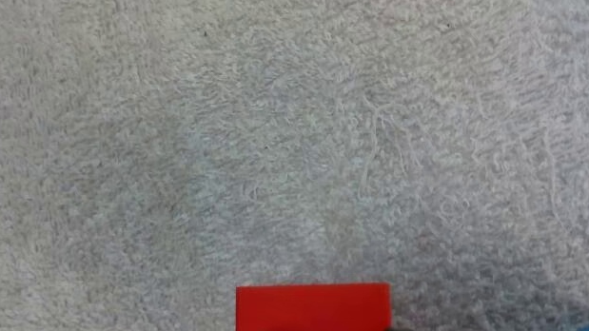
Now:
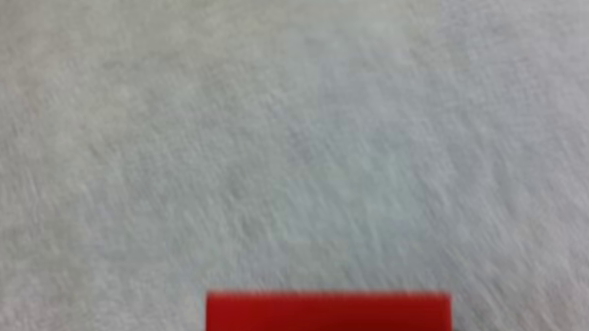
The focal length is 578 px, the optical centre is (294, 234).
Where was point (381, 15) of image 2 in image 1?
out of view
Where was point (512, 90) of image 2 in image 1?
out of view
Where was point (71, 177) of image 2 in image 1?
[180, 70]
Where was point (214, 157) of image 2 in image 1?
[349, 54]
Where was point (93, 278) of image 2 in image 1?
[197, 189]
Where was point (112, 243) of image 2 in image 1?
[222, 151]
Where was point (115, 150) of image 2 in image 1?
[231, 41]
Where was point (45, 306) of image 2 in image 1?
[141, 218]
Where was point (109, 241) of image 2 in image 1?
[218, 147]
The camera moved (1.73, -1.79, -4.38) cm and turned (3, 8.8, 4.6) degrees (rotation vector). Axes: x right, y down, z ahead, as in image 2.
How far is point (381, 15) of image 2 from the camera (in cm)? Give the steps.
In image 1: out of view, so can't triangulate
Depth ≈ 26.6 cm
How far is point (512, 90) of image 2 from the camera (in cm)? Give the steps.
In image 1: out of view, so can't triangulate
Depth ≈ 26.2 cm
